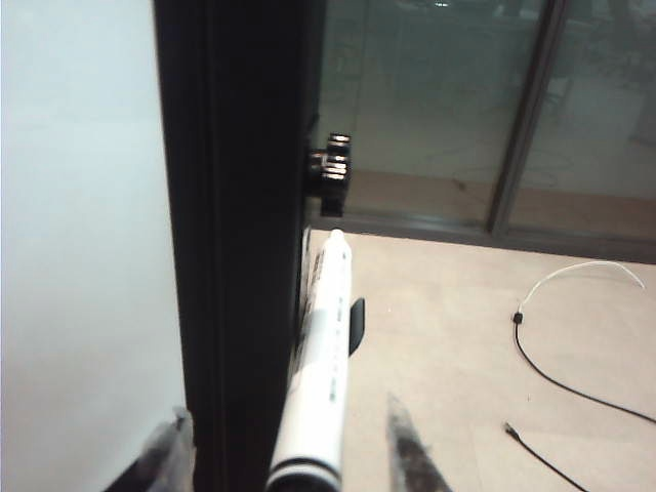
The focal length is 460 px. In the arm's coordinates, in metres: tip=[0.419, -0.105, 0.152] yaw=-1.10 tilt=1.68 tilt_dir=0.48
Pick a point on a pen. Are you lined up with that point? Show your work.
Pen: at (320, 359)
Where the gripper would land if lowered straight down: (288, 442)
Gap right in the image ~ 0.005 m
Gap up in the image ~ 0.028 m
Image right, in the arm's axes = (cos(yaw), sin(yaw)) = (cos(-1.10), sin(-1.10)) = (0.454, -0.891)
Image up, in the arm's axes = (-sin(yaw), cos(yaw)) = (0.891, 0.454)
Move = gap right * image right + gap up * image up = 0.005 * (0.454, -0.891) + 0.028 * (0.891, 0.454) = (0.027, 0.008) m
Goal = tip + move = (0.419, -0.105) + (0.027, 0.008) = (0.446, -0.097) m
Distance to move = sqrt(0.027**2 + 0.008**2) = 0.028 m
Lined up (within 0.02 m)? 0.028 >= 0.02, so no
